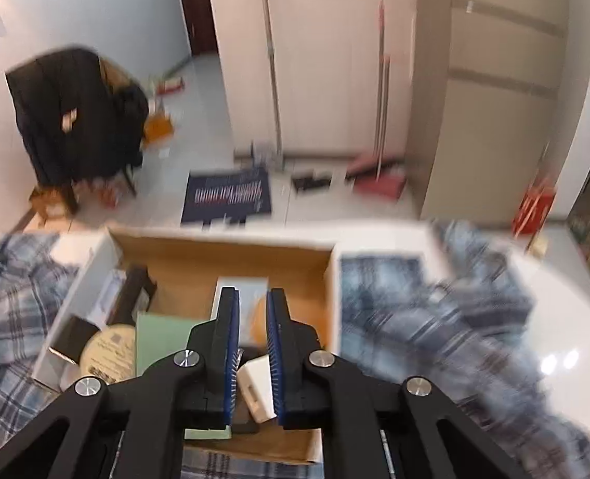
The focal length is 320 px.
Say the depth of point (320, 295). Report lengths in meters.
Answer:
0.29
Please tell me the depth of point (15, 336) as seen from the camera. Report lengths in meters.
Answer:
0.23
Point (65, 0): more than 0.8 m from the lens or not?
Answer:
Yes
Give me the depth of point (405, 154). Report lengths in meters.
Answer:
1.58
